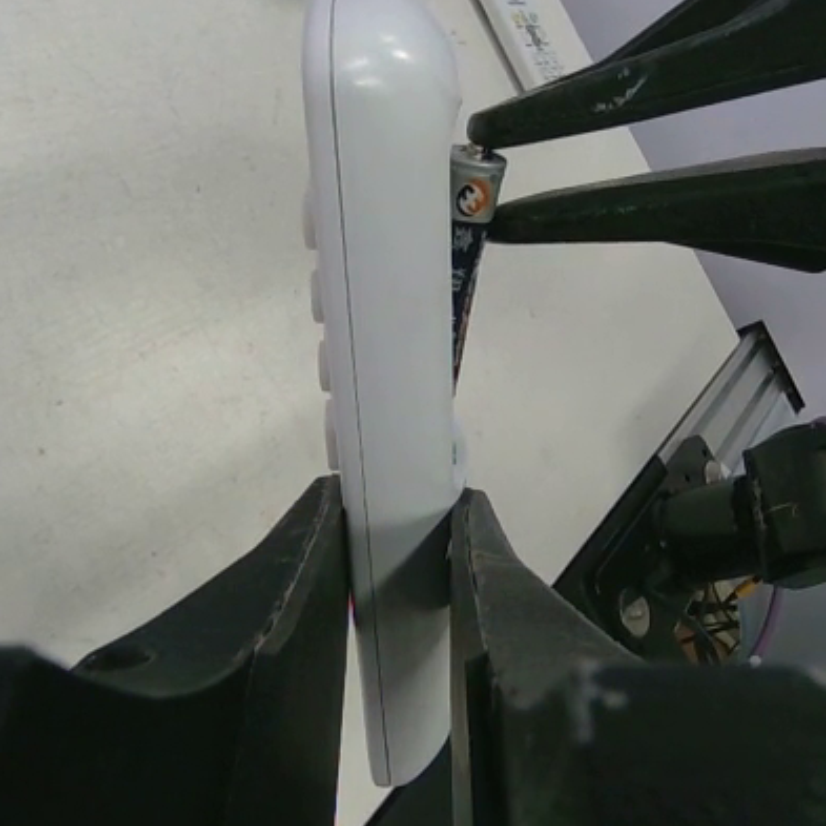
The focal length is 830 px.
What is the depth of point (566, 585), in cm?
46.7
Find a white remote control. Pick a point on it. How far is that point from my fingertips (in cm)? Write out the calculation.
Where the fingertips would meet: at (398, 503), depth: about 14.9 cm
White remote control: at (381, 78), depth: about 9.0 cm
Forward = object depth - fingertip depth = 9.0 - 14.9 = -5.9 cm
Right of the fingertips: about 0.0 cm
Down from the fingertips: about -5.3 cm
Distance = sqrt(forward^2 + right^2 + down^2) = sqrt((-5.9)^2 + 0.0^2 + (-5.3)^2) = 7.9 cm
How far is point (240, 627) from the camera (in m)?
0.08
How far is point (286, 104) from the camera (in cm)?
43.2
